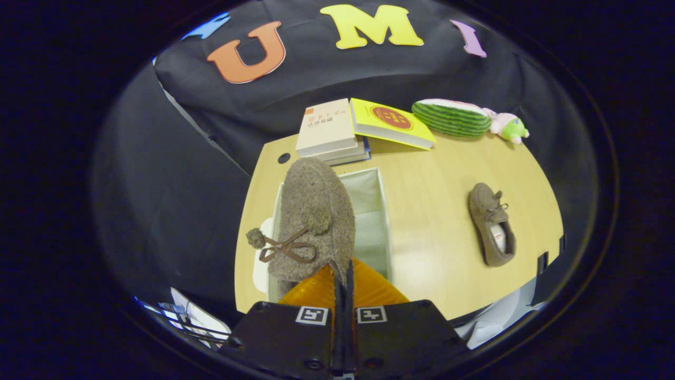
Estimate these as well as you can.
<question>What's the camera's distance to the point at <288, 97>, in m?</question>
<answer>0.577 meters.</answer>
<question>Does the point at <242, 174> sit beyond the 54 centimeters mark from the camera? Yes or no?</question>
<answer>Yes.</answer>
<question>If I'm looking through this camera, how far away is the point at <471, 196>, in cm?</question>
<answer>Its depth is about 36.2 centimeters.</answer>
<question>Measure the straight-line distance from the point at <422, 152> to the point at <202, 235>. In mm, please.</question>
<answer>I get 1002 millimeters.</answer>
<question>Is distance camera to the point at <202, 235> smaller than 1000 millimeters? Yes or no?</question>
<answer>Yes.</answer>
